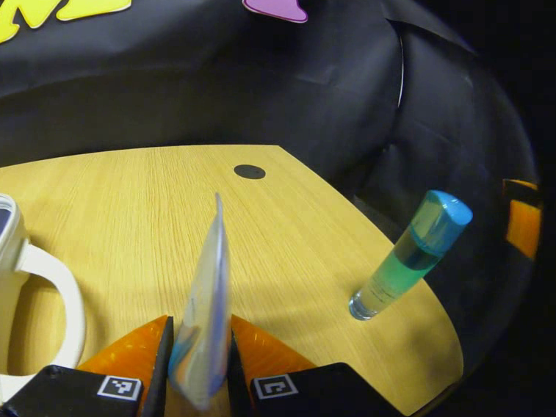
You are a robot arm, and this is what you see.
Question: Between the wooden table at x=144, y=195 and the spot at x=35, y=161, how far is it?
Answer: 0.317 metres.

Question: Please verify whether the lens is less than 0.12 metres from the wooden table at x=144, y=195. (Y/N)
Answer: N.

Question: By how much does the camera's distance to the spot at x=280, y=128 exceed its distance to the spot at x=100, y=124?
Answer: 0.209 metres.

